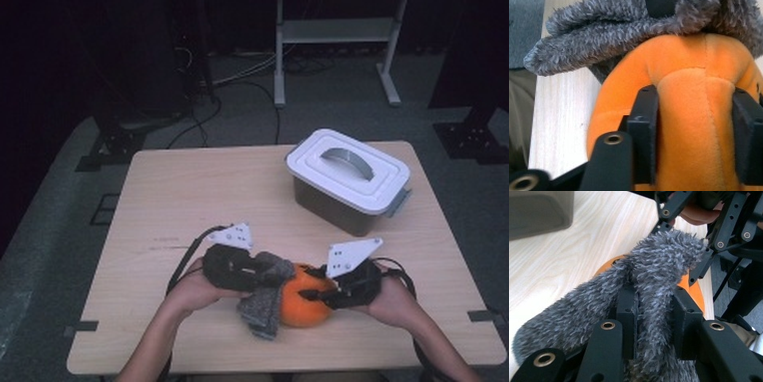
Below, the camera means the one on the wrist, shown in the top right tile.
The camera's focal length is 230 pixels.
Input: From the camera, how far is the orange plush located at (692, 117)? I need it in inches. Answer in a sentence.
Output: Relative to the camera, the orange plush located at (692, 117) sits at a depth of 3.1 inches.
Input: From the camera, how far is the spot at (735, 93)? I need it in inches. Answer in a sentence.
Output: Relative to the camera, the spot at (735, 93) sits at a depth of 3.4 inches.
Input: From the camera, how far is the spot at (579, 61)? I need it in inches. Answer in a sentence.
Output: Relative to the camera, the spot at (579, 61) sits at a depth of 5.2 inches.
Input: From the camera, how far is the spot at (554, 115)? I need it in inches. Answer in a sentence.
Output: Relative to the camera, the spot at (554, 115) sits at a depth of 8.6 inches.
